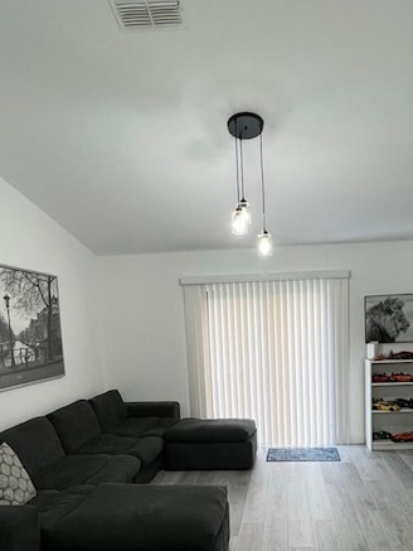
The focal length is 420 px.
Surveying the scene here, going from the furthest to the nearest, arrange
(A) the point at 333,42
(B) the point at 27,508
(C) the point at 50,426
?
(C) the point at 50,426 > (A) the point at 333,42 > (B) the point at 27,508

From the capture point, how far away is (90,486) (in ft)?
9.25

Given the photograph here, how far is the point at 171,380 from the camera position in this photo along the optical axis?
17.6ft

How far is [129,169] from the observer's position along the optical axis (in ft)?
12.5

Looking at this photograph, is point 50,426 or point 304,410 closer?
point 50,426

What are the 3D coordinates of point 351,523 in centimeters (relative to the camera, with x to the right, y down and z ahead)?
(106, 182, 264)

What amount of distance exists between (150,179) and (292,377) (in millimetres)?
2769

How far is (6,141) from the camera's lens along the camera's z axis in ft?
11.3

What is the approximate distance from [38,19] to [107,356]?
3.87 m

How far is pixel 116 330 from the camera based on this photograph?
18.3 ft

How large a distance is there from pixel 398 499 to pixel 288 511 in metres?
0.93

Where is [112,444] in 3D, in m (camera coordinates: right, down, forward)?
(-0.90, 1.65, 3.89)

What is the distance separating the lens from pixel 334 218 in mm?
4509

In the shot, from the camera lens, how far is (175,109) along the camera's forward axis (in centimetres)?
304

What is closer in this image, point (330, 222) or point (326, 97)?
point (326, 97)

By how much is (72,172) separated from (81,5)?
1600 millimetres

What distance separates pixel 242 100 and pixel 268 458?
3.47m

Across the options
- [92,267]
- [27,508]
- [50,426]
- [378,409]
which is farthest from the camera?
[92,267]

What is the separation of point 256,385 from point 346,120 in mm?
3157

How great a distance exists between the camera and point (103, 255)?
5.67 m

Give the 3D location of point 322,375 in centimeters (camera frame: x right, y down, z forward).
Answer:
(146, 126, 495)

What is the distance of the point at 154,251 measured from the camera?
553 cm

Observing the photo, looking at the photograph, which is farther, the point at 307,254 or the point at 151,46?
the point at 307,254
